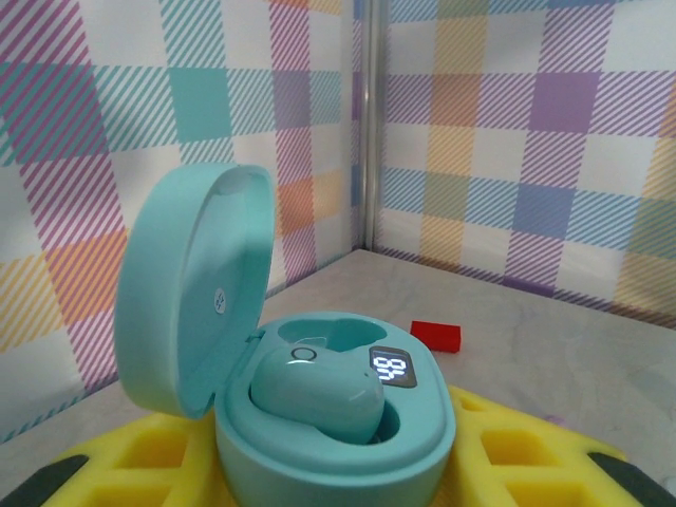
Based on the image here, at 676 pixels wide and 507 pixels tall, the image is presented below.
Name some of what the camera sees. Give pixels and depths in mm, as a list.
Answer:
- case (329, 424): 59 mm

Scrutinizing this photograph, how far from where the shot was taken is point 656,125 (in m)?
0.59

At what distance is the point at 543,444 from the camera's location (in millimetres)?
63

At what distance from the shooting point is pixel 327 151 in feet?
2.52

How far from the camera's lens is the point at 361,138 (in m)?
0.84

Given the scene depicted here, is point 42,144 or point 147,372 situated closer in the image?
point 147,372

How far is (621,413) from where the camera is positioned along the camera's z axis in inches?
16.97

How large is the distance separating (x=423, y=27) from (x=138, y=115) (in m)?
0.53

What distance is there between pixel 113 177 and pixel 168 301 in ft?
1.56

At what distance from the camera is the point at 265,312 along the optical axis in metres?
0.63

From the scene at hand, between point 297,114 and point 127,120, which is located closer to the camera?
point 127,120

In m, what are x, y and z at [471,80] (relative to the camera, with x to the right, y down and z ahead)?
(0.242, -0.301, 0.714)

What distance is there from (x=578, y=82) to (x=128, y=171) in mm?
649

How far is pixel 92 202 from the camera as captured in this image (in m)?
0.45

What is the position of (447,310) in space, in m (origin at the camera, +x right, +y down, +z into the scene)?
(0.177, 0.084, 0.635)

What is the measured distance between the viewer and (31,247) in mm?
407

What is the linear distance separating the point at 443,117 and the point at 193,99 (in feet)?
1.49

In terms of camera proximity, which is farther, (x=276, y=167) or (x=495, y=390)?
(x=276, y=167)
